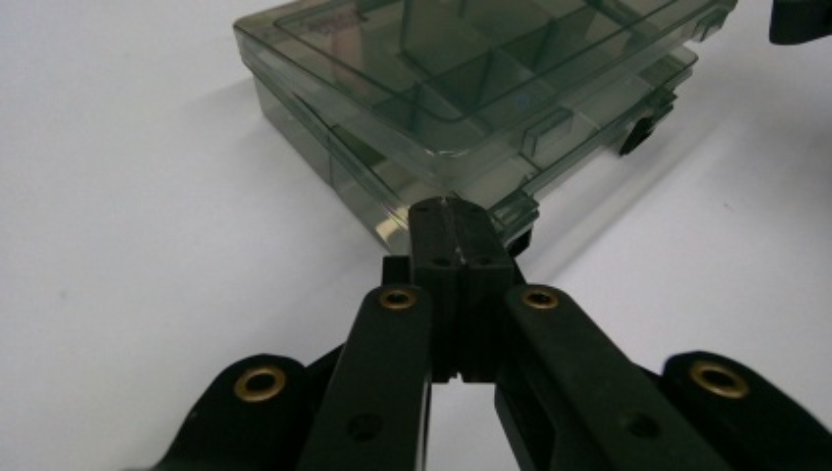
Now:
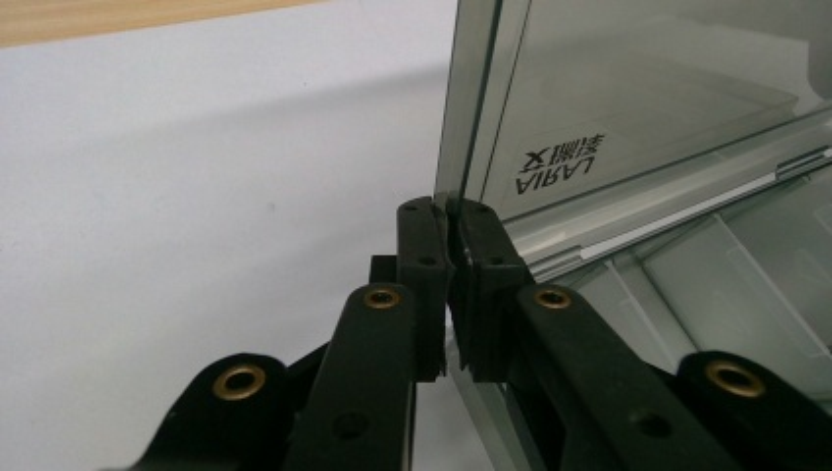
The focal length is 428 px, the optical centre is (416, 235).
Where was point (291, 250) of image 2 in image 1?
[146, 78]
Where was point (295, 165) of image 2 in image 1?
[141, 34]
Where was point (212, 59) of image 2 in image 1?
out of view
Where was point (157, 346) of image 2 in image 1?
[52, 137]
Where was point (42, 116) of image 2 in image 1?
out of view
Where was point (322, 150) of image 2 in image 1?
[162, 24]
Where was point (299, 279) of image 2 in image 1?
[154, 92]
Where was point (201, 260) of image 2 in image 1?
[77, 90]
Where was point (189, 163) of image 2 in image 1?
[56, 41]
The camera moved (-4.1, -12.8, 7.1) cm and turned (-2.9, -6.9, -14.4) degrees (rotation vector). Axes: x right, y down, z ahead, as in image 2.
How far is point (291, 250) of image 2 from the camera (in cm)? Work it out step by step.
Match in image 1: (146, 78)
Lens distortion: small
Corrected for the turn = (146, 78) rotated by (2.9, 6.9, 14.4) degrees = (255, 9)
Shift in y = 9 - 250 = -241 px
Pixels from centre = 9 - 235 = -226 px
Depth = (focal length × move down - pixels from centre × move ahead) / shift = (428 × (-12.8) - (-226) × 7.1) / (-241) = (-5478.4 - (-1604.6)) / (-241) = -3873.8 / (-241) = 16.1 cm
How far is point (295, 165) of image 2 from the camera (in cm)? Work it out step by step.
Match in image 1: (141, 34)
Lens distortion: small
Corrected for the turn = (141, 34) rotated by (2.9, 6.9, 14.4) degrees = (260, -34)
Shift in y = -34 - 165 = -199 px
Pixels from centre = -34 - 235 = -269 px
Depth = (focal length × move down - pixels from centre × move ahead) / shift = (428 × (-12.8) - (-269) × 7.1) / (-199) = (-5478.4 - (-1909.9)) / (-199) = -3568.5 / (-199) = 17.9 cm
